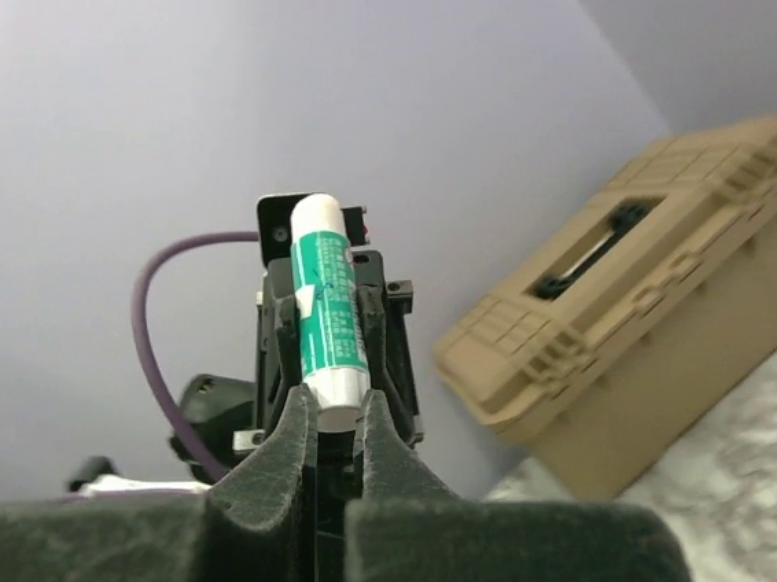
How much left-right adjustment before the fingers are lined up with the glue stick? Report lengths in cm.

0.5 cm to the left to line up with the glue stick.

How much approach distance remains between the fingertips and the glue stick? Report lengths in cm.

Roughly 1.4 cm ahead of the tips.

